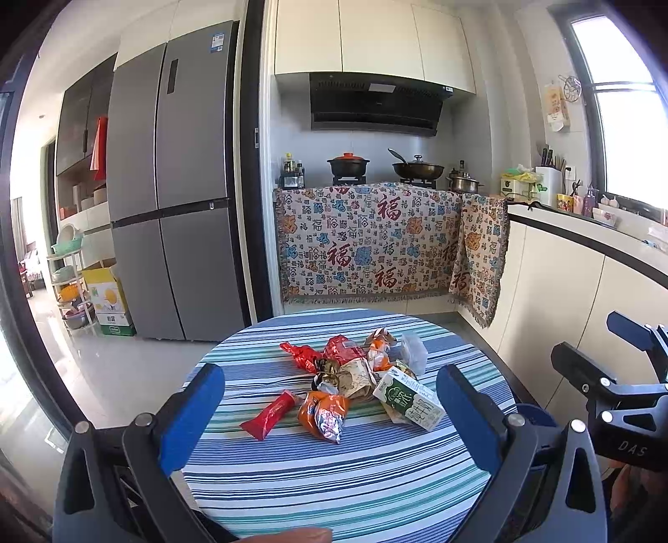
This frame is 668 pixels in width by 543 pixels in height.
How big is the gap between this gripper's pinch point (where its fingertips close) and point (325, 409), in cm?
25.4

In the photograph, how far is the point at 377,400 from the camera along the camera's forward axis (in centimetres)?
39.2

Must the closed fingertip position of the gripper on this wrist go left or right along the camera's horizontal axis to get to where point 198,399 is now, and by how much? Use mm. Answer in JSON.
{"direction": "left", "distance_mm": 50}

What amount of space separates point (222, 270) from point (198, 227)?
22.6 cm

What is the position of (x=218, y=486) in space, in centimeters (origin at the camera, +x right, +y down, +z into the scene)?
(-14.1, 25.3, 23.3)

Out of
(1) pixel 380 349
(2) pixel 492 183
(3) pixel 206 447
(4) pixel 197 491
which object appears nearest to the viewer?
(4) pixel 197 491

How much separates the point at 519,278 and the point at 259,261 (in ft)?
3.644

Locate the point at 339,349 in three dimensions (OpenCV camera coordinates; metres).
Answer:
(0.020, 0.120, 0.495)

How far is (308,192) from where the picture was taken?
106.0 centimetres

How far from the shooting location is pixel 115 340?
4.085 feet

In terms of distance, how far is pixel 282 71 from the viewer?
3.203 feet

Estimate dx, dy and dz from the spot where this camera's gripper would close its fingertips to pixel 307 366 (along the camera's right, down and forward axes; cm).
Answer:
(-3.9, 10.7, 32.4)

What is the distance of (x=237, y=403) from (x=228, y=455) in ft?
0.352

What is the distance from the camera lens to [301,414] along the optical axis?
1.081ft

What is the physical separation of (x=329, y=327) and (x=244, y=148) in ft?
2.690

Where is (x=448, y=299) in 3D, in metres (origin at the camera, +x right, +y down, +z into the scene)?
(0.617, 0.056, 1.224)

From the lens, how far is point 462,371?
44.3 centimetres

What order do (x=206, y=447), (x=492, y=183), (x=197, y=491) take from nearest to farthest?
(x=197, y=491) < (x=206, y=447) < (x=492, y=183)

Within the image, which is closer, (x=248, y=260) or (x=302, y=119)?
(x=248, y=260)

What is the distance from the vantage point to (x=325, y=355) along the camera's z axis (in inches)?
19.47

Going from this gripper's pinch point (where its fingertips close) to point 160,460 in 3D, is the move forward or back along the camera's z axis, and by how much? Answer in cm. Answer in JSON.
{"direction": "back", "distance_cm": 7.9}

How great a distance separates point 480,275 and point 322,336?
34.30 inches

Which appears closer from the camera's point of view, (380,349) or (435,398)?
(435,398)

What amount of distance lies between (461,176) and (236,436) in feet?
4.620

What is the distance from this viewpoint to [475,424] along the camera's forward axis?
0.070m

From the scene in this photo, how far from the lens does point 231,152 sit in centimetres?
93.1

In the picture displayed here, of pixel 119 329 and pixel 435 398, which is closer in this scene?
pixel 435 398
